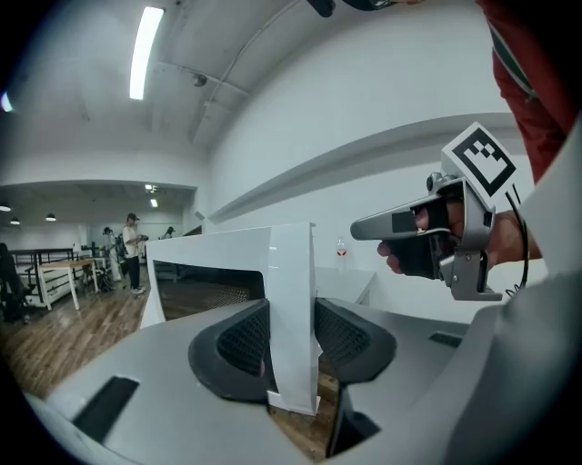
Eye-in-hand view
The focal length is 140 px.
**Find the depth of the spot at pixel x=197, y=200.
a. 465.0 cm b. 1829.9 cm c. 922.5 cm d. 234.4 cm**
d. 234.4 cm

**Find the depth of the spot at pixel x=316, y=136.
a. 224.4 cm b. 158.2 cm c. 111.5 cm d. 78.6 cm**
d. 78.6 cm

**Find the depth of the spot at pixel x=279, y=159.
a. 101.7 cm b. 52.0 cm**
a. 101.7 cm

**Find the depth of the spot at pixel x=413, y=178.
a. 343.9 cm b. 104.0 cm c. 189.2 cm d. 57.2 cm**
d. 57.2 cm

